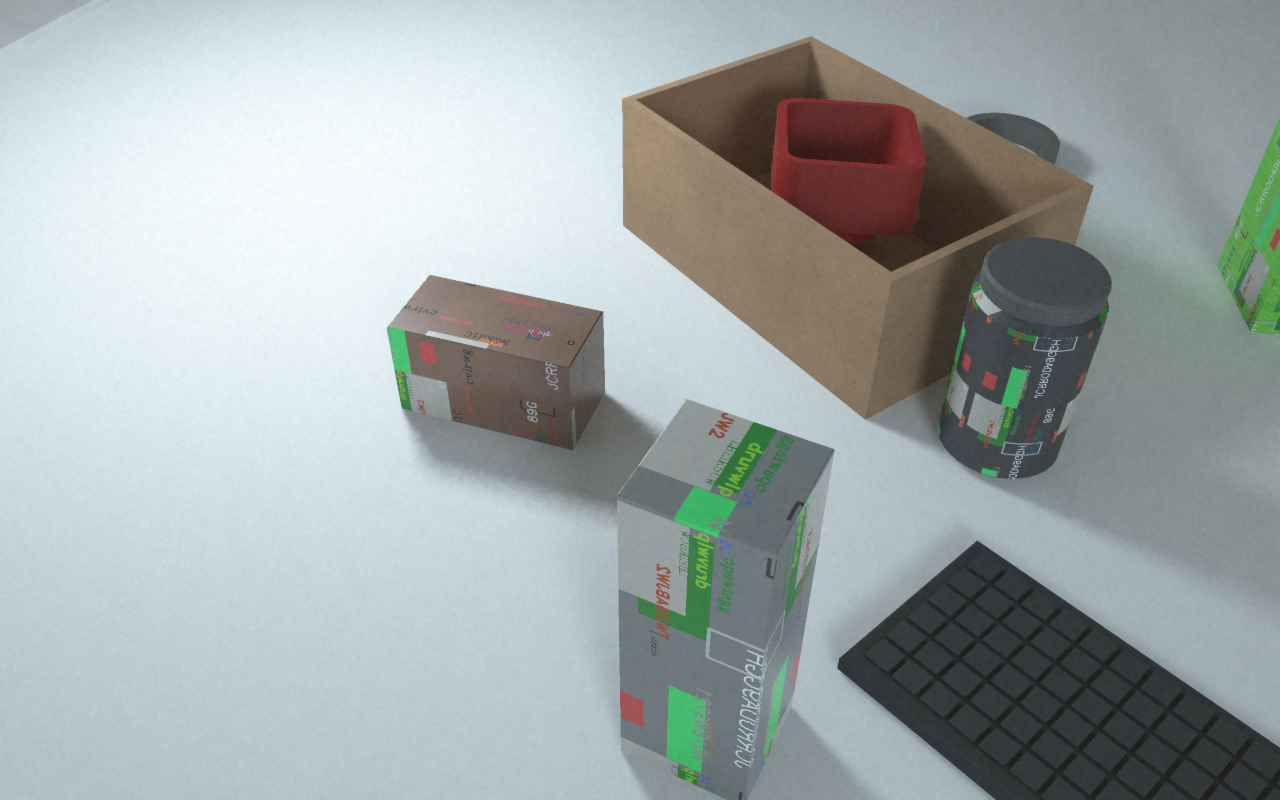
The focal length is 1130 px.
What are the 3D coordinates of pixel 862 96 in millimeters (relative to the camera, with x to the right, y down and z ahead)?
(187, -255, 947)

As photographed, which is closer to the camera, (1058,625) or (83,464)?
(1058,625)

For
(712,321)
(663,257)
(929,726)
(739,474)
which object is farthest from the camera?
(663,257)

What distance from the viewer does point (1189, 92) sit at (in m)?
1.162

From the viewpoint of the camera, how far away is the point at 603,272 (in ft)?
3.036

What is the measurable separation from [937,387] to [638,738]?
1.215ft

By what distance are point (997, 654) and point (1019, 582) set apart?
0.055 meters

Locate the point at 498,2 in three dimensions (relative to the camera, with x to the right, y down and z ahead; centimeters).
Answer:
(-16.6, -46.7, 132.5)

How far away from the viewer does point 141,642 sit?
2.145 ft

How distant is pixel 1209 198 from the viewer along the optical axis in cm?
101.1

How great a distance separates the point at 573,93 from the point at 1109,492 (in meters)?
0.674

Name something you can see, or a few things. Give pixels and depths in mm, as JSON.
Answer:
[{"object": "jar", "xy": [1023, 356], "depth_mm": 678}, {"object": "bin", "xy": [849, 184], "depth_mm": 806}]

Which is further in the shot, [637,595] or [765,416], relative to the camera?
[765,416]

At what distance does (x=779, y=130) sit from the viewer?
2.779 ft

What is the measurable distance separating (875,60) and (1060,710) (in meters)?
0.810

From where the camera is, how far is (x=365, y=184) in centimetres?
102.5

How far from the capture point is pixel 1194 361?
0.843 m

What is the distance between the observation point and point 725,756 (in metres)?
0.556
